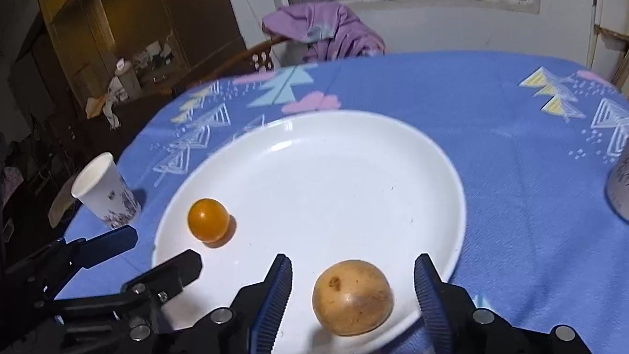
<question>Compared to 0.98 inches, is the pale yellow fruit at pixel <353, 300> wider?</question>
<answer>Yes.</answer>
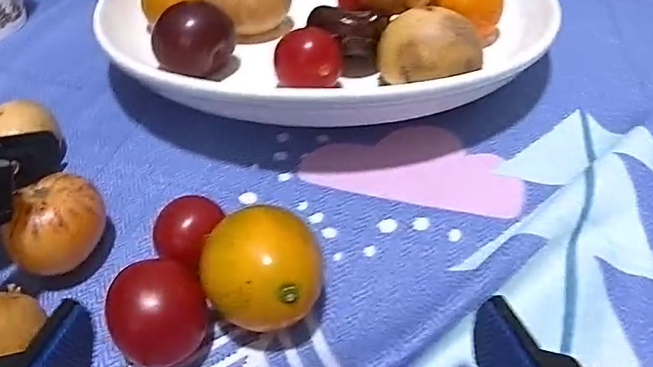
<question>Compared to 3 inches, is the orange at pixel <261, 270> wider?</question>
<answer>No.</answer>
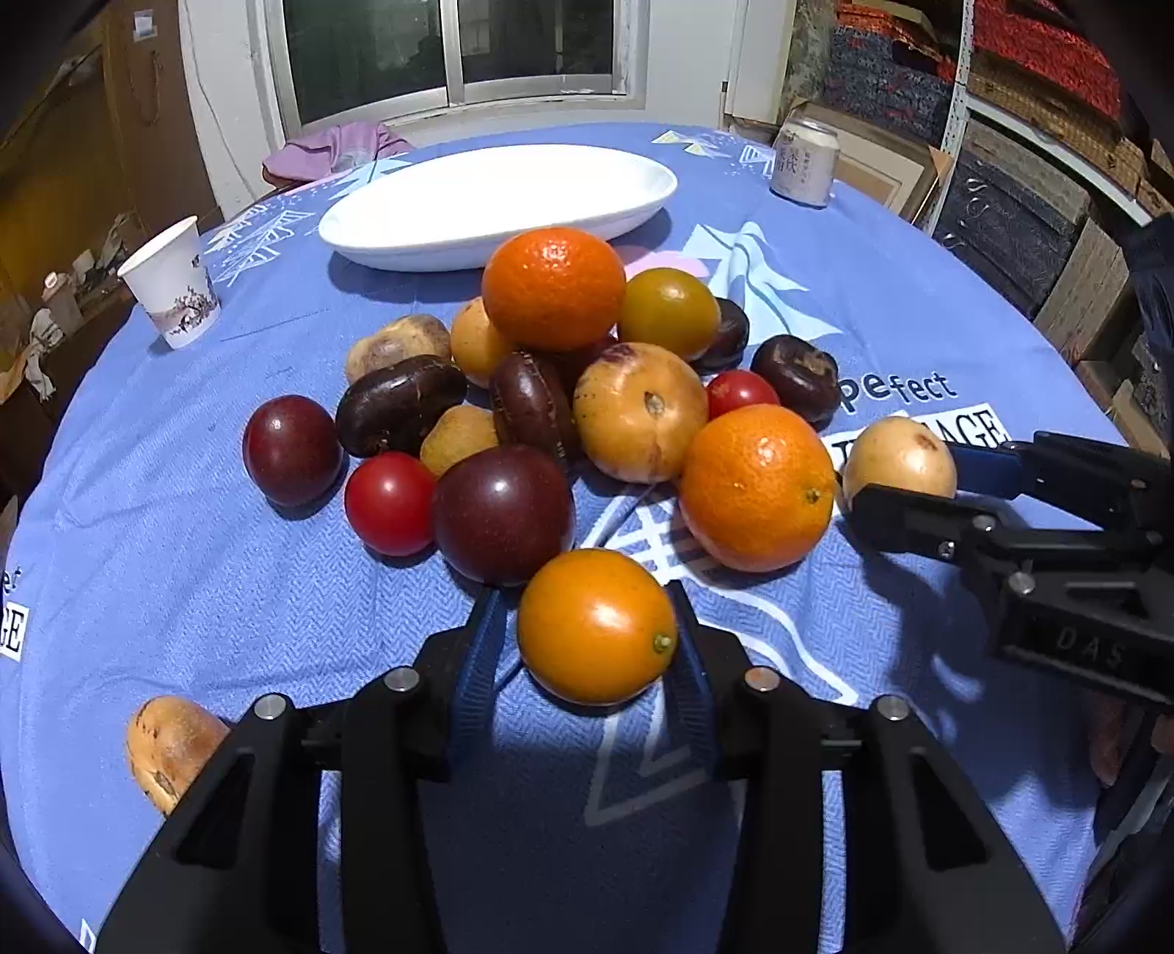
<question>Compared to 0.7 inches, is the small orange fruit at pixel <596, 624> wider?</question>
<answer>Yes.</answer>
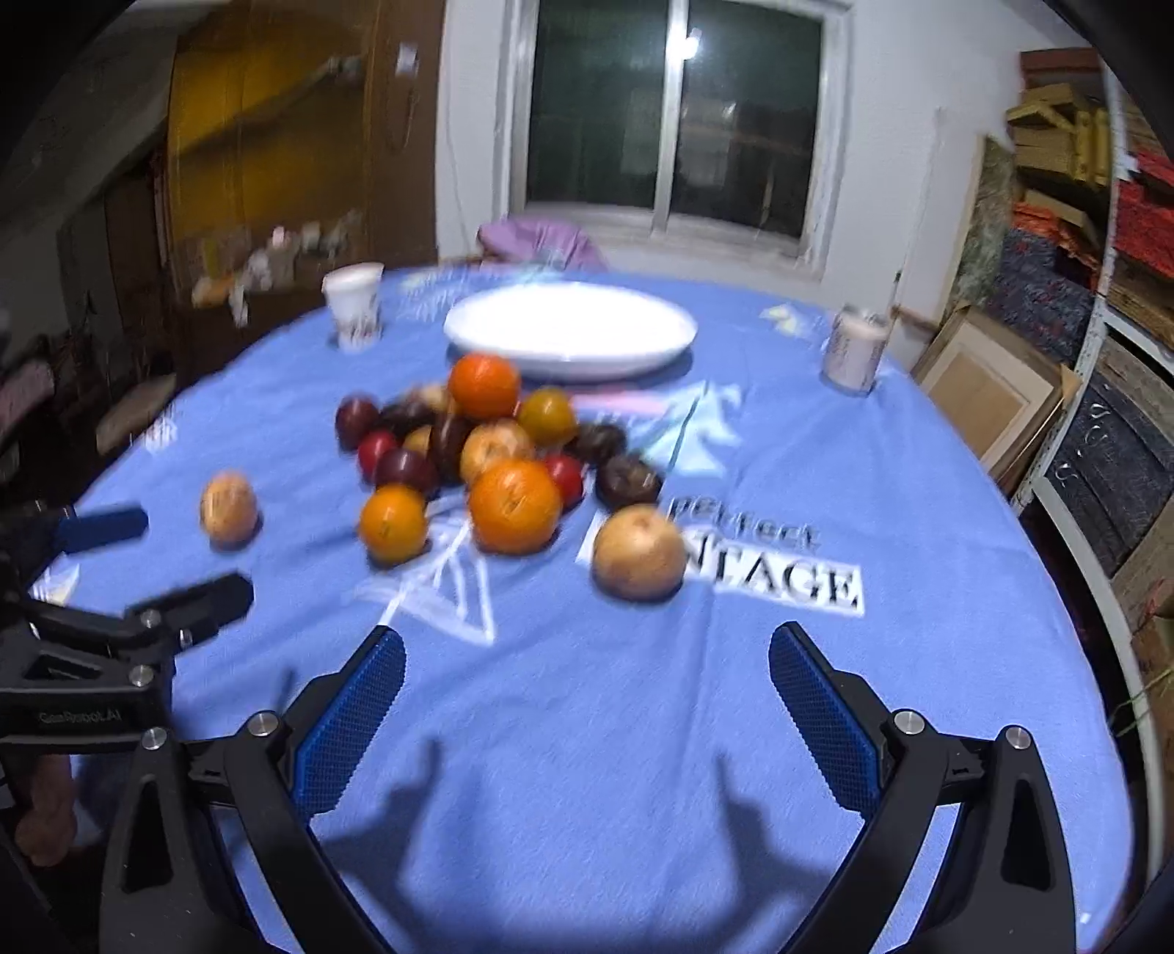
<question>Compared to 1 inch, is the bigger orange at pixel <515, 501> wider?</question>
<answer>Yes.</answer>
